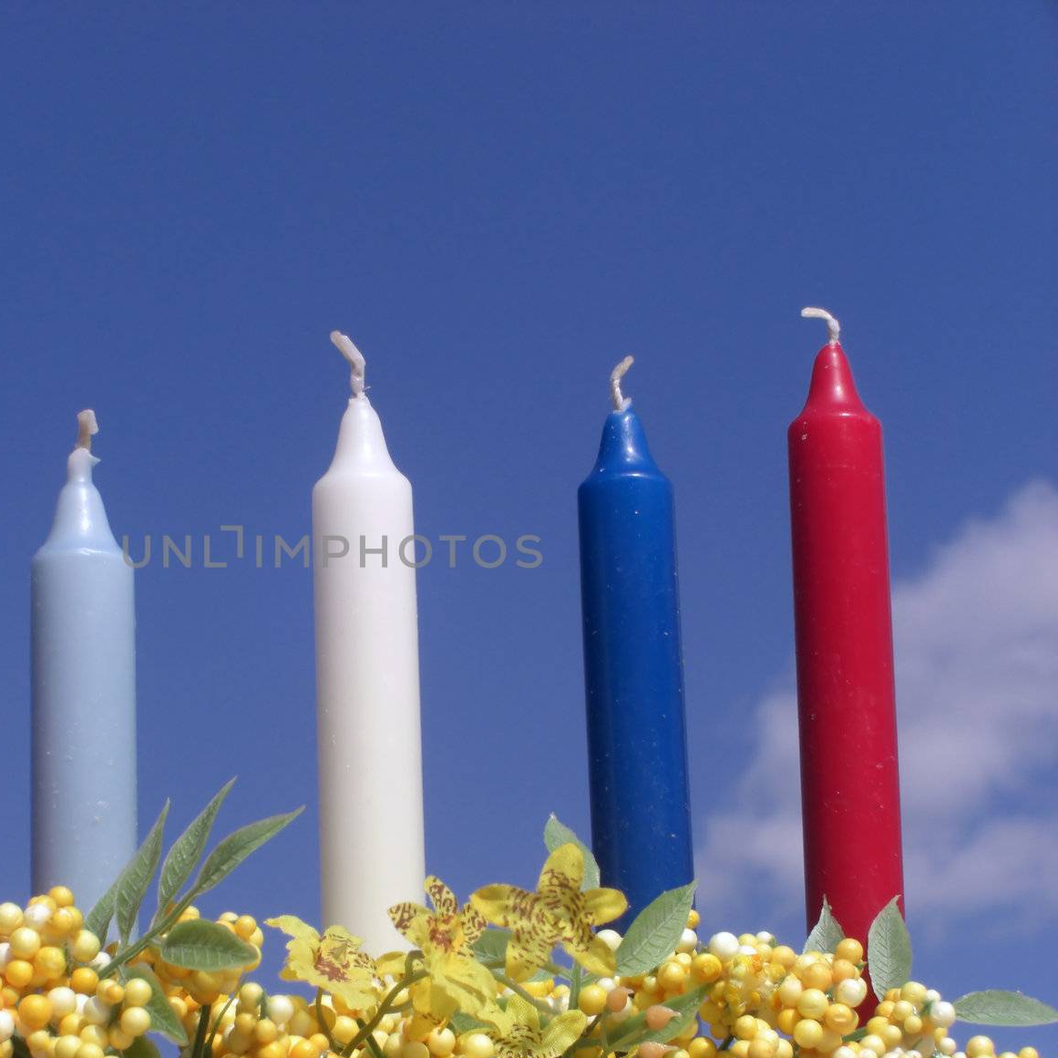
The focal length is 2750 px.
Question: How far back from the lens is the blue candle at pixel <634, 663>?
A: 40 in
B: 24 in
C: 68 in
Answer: B

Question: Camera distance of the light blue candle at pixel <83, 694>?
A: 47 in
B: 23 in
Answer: B

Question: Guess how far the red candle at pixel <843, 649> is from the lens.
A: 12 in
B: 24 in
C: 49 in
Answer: B

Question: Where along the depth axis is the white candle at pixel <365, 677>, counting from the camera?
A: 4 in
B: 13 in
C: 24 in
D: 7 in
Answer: C

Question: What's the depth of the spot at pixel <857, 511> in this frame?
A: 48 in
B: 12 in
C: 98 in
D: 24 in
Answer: D

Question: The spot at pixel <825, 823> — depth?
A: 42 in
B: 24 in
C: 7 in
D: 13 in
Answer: B

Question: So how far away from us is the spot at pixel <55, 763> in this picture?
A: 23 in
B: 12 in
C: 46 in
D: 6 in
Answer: A

